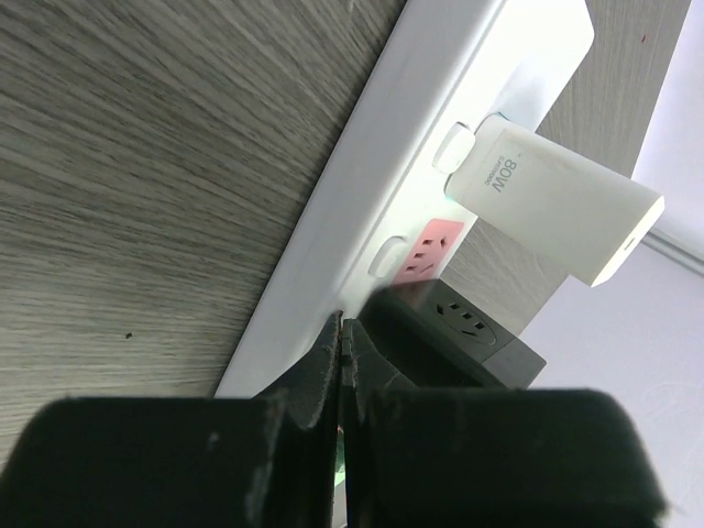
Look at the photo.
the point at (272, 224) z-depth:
14.5 centimetres
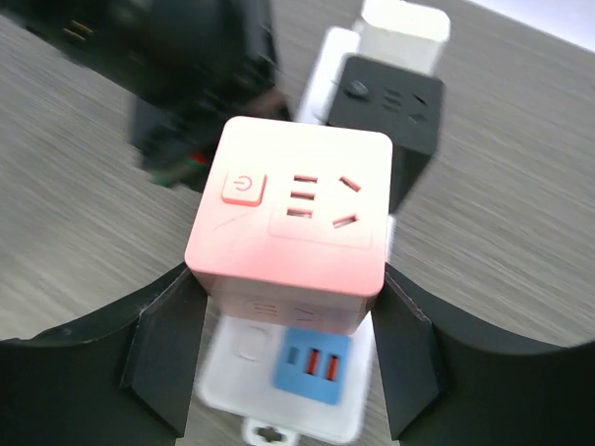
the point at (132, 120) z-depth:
17.5 centimetres
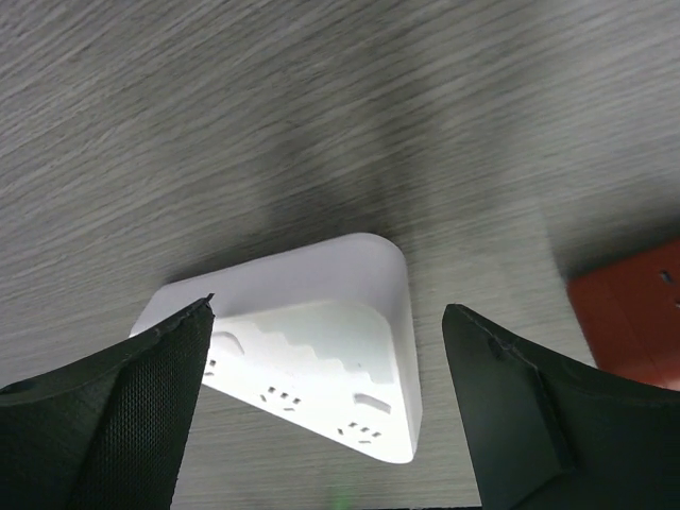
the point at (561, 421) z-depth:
7.4 centimetres
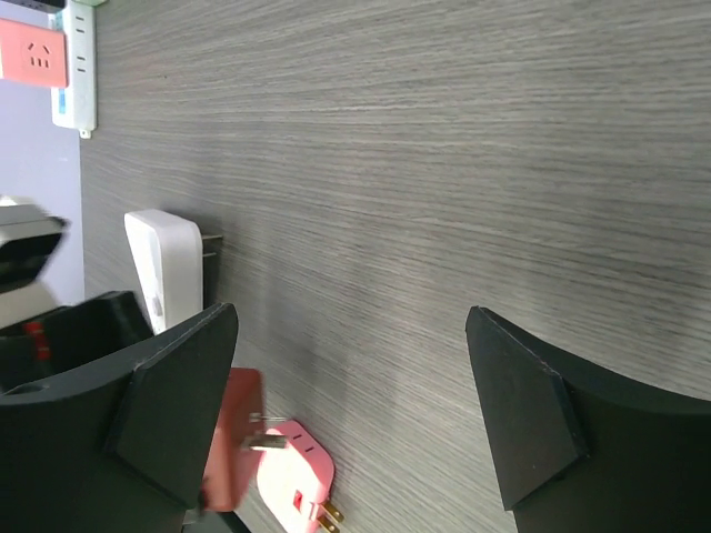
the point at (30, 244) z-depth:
21.4 centimetres
